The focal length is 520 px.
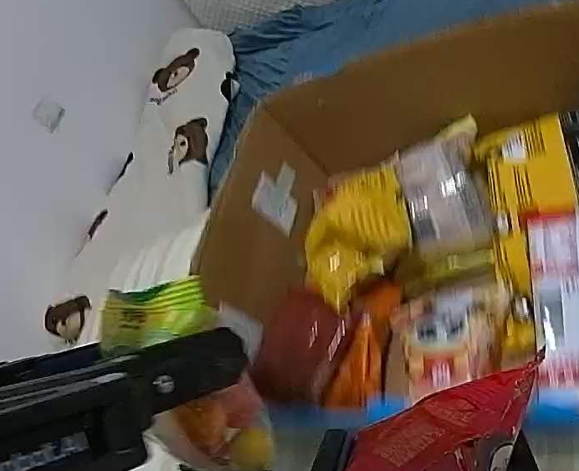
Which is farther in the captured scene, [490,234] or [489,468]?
[490,234]

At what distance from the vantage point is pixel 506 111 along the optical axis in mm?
383

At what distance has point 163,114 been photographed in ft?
5.076

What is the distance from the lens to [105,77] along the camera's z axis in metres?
1.628

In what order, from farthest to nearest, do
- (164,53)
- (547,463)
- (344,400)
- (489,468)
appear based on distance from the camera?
(164,53) > (344,400) > (547,463) > (489,468)

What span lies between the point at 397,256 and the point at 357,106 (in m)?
0.152

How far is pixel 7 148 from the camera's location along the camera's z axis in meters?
1.299

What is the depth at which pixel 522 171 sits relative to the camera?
331 mm

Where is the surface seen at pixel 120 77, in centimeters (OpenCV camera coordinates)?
(-60.4, -54.8, 167.3)

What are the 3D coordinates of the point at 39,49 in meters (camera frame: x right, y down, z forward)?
(-0.822, -0.596, 1.434)

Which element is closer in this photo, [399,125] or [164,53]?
[399,125]

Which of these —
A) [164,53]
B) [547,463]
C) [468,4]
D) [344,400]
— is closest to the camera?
[547,463]

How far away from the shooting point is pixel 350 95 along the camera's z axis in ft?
1.399

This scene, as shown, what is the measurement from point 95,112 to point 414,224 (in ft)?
4.834

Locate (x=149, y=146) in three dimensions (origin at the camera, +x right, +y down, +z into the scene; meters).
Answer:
(-0.425, -0.268, 1.491)

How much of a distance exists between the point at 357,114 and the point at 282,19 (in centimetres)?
152.7

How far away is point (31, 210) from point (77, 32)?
0.643 metres

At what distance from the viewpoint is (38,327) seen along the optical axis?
1.241 metres

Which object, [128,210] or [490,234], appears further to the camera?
[128,210]

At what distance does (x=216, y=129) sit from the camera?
4.949ft

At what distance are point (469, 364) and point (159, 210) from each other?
3.849ft

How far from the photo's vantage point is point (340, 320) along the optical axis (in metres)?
0.359

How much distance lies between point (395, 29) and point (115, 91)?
92.2cm
